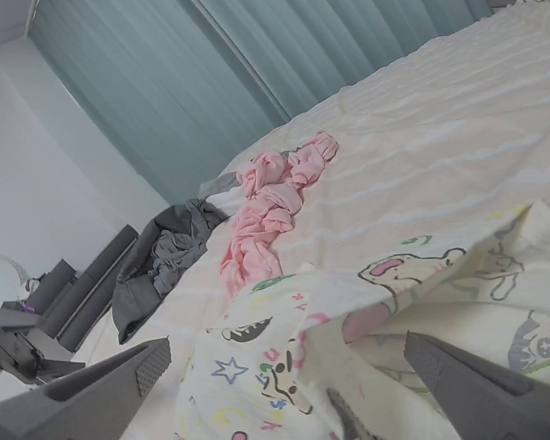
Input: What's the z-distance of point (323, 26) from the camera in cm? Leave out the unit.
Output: 107.4
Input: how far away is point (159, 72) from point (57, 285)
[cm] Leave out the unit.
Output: 185.2
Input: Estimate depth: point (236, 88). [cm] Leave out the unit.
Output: 143.9
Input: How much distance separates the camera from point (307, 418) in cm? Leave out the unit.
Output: 11.1
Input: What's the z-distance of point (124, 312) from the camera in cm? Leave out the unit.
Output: 47.1
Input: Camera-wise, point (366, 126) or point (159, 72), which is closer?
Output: point (366, 126)
